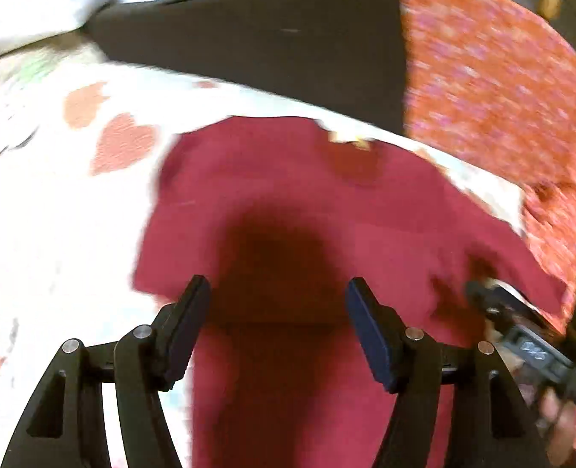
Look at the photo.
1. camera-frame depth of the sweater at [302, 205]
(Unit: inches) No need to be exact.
11
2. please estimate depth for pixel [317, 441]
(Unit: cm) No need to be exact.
17
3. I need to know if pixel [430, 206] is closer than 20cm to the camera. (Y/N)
N
